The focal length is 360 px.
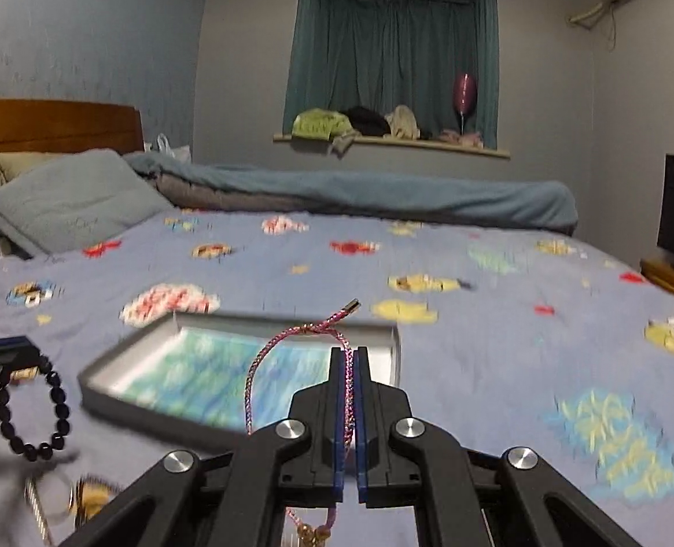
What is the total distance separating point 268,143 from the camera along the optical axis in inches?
93.20

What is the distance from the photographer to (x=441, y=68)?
2.545 meters

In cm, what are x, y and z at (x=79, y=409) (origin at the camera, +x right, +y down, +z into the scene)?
(-25.8, 13.6, 26.8)

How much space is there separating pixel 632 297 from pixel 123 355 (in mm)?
852

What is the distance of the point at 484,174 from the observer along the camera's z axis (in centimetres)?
222.5

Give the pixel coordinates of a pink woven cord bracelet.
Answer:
[291,346]

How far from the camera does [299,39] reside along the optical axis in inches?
83.35

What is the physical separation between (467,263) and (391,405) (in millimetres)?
715

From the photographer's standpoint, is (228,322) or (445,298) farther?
(445,298)

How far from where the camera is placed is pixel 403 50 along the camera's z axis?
100.14 inches

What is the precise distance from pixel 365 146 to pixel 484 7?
1488mm

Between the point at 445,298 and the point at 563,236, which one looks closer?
the point at 445,298

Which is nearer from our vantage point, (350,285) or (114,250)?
(350,285)

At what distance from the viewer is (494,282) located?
63.1 cm

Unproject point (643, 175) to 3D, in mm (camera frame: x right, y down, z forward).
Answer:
(1695, -546, 1369)

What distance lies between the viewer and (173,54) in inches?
75.32

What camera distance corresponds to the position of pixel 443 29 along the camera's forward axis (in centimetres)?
242.7

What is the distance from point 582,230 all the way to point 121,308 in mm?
2738
